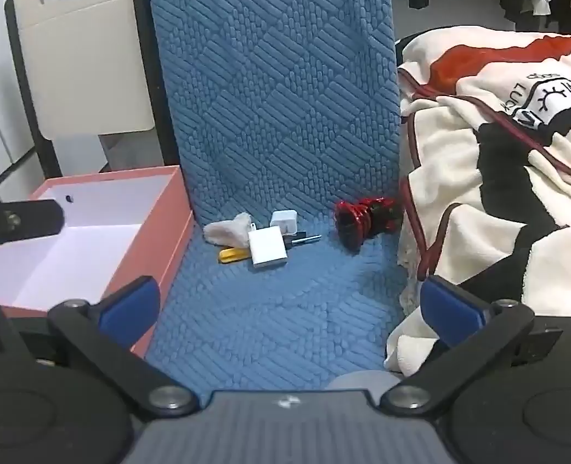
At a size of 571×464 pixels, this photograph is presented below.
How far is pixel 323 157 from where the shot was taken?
613 millimetres

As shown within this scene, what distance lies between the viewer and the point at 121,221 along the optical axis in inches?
29.42

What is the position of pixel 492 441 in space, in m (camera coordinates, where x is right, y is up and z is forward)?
(0.028, -0.031, 0.046)

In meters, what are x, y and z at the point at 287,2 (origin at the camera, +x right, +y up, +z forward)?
(0.002, 0.318, 0.500)

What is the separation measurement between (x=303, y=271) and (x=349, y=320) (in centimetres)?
11.8

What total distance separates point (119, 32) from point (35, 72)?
0.236m

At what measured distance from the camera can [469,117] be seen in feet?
1.525

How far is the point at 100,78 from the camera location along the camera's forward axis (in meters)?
0.630

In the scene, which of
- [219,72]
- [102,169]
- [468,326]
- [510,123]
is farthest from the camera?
[102,169]

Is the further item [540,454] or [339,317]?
[339,317]

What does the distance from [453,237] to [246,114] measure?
378mm

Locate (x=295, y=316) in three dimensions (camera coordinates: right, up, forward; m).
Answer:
(0.013, -0.111, 0.520)

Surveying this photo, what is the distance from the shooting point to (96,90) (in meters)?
0.644

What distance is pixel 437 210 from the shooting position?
1.369 feet

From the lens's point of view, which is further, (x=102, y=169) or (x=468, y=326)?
(x=102, y=169)

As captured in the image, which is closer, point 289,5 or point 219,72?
point 289,5

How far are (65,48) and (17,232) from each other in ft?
2.103

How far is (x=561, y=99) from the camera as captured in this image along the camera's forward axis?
405mm

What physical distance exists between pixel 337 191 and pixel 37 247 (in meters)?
0.583

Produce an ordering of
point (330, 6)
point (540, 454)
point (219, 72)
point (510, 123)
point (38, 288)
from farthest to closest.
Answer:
1. point (38, 288)
2. point (219, 72)
3. point (330, 6)
4. point (510, 123)
5. point (540, 454)

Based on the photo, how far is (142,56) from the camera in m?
0.585

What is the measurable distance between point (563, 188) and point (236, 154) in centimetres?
47.7

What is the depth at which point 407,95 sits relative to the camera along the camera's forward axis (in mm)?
637
